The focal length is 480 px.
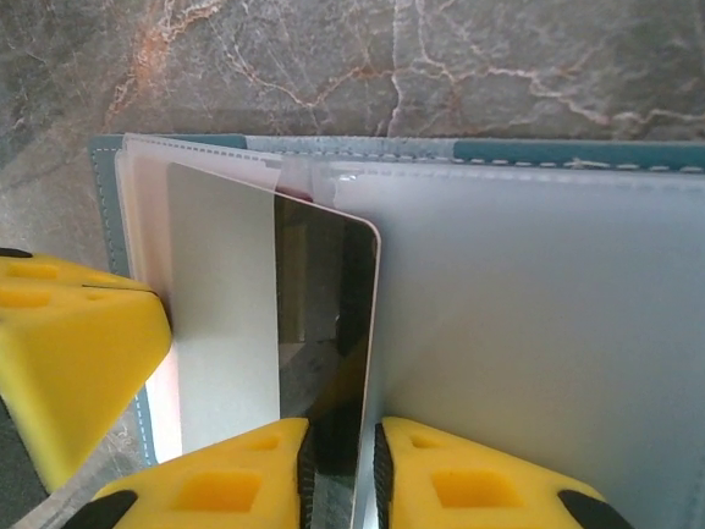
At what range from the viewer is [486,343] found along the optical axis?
0.07 m

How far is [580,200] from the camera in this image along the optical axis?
0.206 feet

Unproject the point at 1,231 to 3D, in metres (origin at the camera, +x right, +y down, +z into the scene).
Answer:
(-0.135, -0.013, 0.180)

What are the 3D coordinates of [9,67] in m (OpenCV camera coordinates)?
(-0.103, -0.059, 0.139)

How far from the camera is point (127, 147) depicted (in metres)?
0.12

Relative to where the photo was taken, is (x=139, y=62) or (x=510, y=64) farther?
(x=139, y=62)

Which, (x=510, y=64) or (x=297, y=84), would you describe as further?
(x=297, y=84)

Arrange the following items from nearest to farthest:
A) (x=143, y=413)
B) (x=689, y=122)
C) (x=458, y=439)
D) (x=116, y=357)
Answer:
1. (x=689, y=122)
2. (x=458, y=439)
3. (x=116, y=357)
4. (x=143, y=413)

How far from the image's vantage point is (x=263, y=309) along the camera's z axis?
0.10 metres

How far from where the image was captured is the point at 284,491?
0.06 m

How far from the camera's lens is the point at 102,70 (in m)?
0.11

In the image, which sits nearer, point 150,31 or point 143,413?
point 150,31

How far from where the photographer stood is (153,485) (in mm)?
64

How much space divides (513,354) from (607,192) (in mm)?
27

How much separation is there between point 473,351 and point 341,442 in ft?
0.12

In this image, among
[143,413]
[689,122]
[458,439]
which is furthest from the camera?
[143,413]

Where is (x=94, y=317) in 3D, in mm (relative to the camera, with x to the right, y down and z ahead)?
(-52, 11, 94)

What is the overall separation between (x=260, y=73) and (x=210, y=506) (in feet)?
0.24

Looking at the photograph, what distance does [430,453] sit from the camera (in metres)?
0.07

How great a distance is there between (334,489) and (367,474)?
0.01m

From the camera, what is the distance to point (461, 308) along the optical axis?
7.6cm

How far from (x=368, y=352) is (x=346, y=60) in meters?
0.05

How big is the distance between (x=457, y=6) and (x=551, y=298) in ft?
0.14
